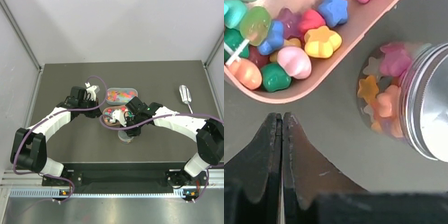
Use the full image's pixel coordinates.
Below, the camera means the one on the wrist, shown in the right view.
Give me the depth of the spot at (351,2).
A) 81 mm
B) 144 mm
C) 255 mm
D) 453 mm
C) 255 mm
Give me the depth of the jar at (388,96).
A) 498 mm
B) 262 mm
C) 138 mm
B) 262 mm
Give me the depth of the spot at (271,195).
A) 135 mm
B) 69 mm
B) 69 mm
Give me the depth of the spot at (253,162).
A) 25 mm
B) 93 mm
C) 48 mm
B) 93 mm
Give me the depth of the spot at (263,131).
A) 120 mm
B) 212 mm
A) 120 mm
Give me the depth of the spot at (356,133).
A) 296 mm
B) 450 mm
A) 296 mm
